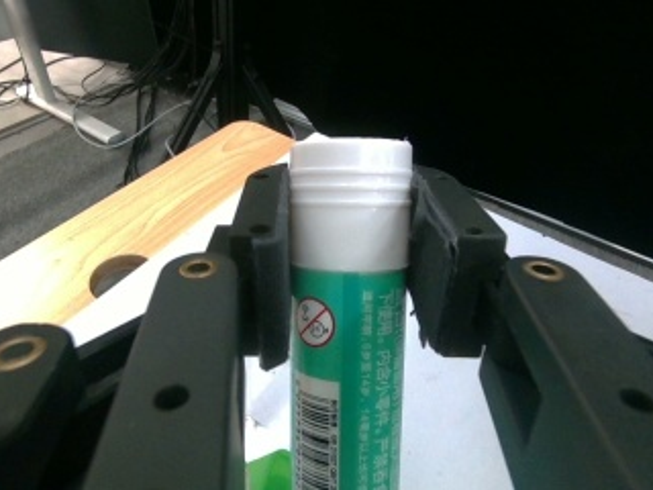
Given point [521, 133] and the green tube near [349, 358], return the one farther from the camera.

Point [521, 133]

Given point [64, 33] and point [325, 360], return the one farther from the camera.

Point [64, 33]

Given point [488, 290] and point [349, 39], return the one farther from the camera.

Point [349, 39]

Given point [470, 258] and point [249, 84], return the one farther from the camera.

Point [249, 84]

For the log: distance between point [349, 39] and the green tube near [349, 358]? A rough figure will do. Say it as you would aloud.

One hundred twenty-four centimetres

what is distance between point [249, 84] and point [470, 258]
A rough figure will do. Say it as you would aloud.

One hundred forty centimetres

